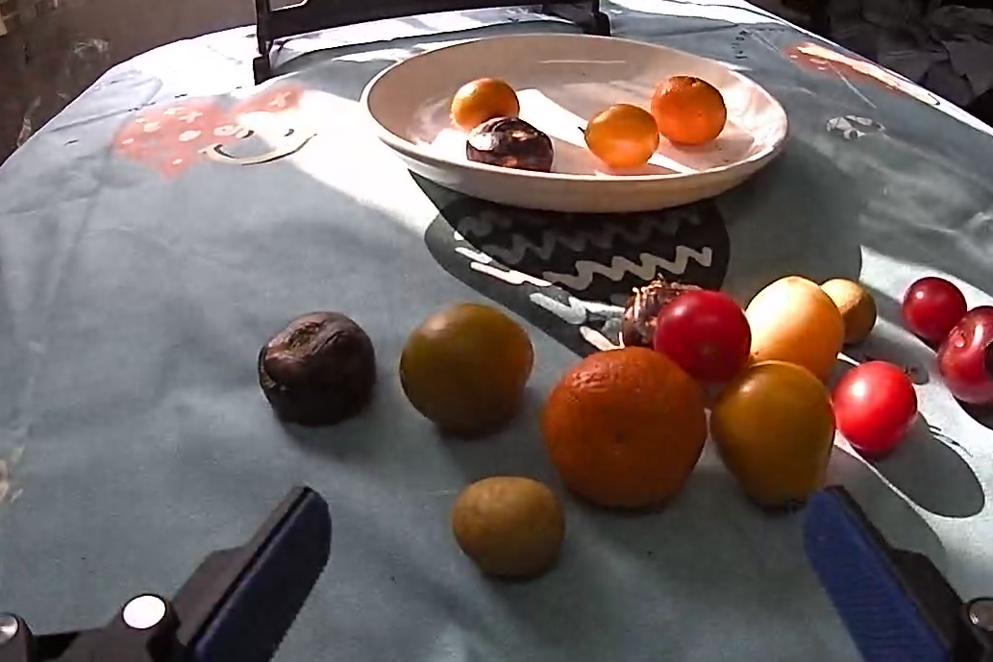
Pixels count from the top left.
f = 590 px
[request] Scanning upward from the bottom edge of the image, which of the dark wrinkled fruit @ 316,368 or the small brownish-yellow fruit @ 508,525 do you hit first?
1: the small brownish-yellow fruit
2: the dark wrinkled fruit
[reply] 1: the small brownish-yellow fruit
[request] A puck slides from the dark wrinkled fruit @ 316,368 horizontally toward the left border of the image. Will it go over the image's central vertical line?
1: yes
2: no
[reply] 2: no
[request] In pixel coordinates, is x of the small brownish-yellow fruit @ 508,525 minus x of the dark wrinkled fruit @ 316,368 positive or negative?
1: negative
2: positive
[reply] 2: positive
